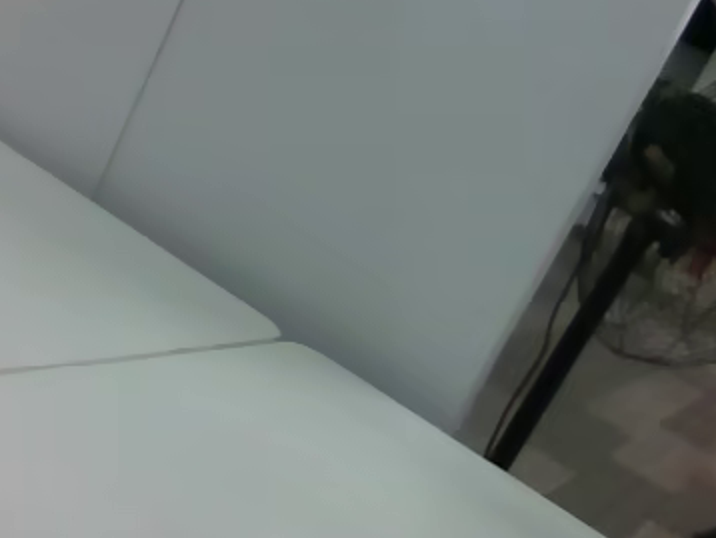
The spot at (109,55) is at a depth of 1.070 metres.
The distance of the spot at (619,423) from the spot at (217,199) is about 3.245 metres.
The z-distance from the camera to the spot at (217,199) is 1.033 metres.
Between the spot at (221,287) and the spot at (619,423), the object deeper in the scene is the spot at (619,423).
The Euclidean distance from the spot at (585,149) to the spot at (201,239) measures 0.327 metres.
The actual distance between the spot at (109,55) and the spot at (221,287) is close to 0.234 metres.
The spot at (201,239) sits 1.038 metres from the camera.
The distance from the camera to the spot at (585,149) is 0.938 metres.
